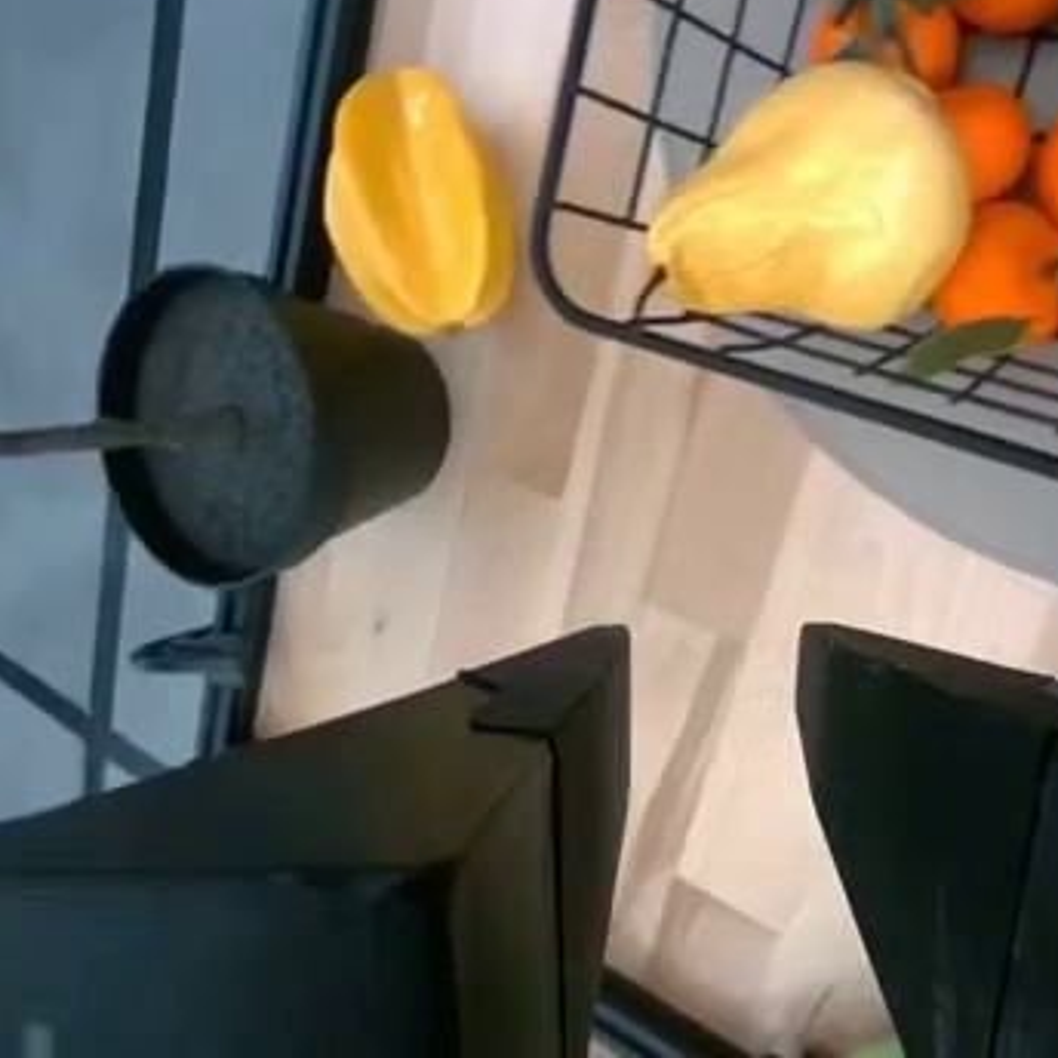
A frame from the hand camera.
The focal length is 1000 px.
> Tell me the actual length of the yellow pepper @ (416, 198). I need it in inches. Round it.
Roughly 4 in.
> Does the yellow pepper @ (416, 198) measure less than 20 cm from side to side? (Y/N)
Y.
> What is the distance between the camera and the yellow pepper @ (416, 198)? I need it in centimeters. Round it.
About 40 cm from the camera.
